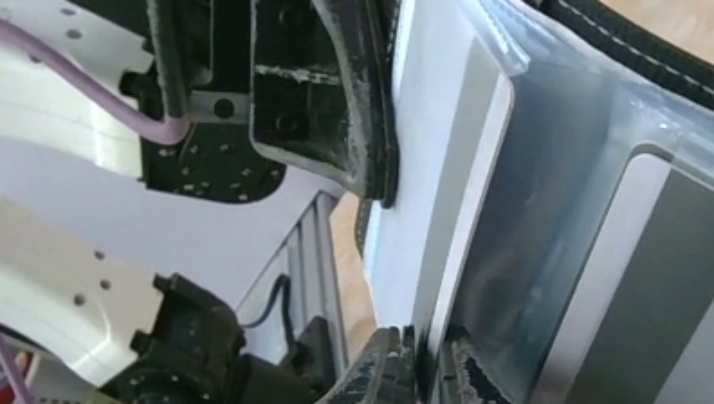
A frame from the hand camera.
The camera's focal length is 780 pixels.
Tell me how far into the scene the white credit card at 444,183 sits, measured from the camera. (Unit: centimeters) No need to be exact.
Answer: 14 centimeters.
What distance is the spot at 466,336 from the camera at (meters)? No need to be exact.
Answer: 0.13 meters.
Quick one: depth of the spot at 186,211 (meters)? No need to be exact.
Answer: 0.84 meters.
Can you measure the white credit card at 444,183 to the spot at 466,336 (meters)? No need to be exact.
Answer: 0.03 meters.
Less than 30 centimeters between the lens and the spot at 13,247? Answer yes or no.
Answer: No.
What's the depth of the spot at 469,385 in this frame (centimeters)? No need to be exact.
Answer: 11 centimeters.
